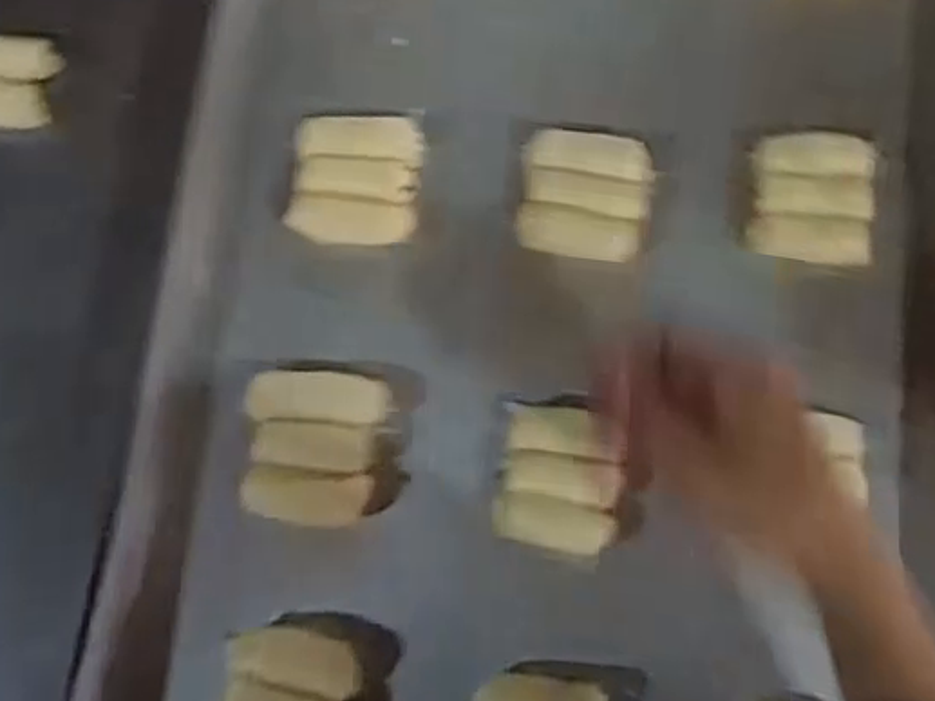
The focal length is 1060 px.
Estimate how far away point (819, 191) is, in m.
0.616
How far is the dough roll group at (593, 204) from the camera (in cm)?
64.2
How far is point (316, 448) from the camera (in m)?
0.582
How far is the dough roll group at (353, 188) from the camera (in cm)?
63.3
